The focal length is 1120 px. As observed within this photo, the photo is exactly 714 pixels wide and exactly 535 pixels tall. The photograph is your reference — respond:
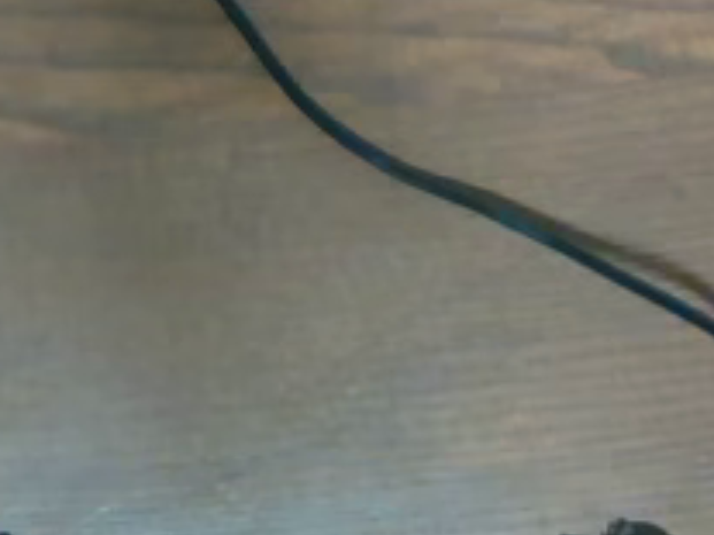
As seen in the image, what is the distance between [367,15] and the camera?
0.343m

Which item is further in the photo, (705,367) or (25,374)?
(705,367)

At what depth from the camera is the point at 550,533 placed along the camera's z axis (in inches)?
12.90

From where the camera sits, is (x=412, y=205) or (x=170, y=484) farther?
(x=412, y=205)

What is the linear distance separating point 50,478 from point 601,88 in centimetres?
20.1

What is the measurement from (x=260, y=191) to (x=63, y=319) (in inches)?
2.66

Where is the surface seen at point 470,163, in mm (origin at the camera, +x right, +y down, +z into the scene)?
(34, -32, 341)

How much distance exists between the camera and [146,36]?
0.332 m

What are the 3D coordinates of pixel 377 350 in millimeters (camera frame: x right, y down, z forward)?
(5, 23, 328)

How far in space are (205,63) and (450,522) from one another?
0.151m

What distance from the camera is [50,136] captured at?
323 millimetres

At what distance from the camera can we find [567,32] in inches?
13.84

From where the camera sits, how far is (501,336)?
1.096ft

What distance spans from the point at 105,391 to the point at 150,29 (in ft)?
0.356

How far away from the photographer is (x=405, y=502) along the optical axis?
12.72 inches

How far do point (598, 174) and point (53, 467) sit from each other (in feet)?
0.597

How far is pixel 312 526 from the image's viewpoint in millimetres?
318

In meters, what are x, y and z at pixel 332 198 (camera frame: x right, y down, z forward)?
(-0.008, -0.021, 0.333)

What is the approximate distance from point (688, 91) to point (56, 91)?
195mm

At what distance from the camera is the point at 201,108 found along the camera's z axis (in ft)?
1.086
